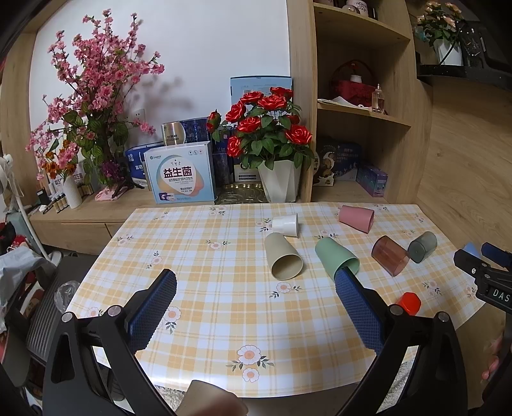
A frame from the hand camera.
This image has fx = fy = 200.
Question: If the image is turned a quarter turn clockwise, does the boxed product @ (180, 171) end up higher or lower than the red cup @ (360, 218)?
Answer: Higher.

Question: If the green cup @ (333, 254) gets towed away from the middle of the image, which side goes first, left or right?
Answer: Right.

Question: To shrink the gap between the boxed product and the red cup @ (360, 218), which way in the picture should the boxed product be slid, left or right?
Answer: Right.

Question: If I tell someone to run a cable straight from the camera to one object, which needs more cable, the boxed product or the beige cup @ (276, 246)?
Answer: The boxed product.

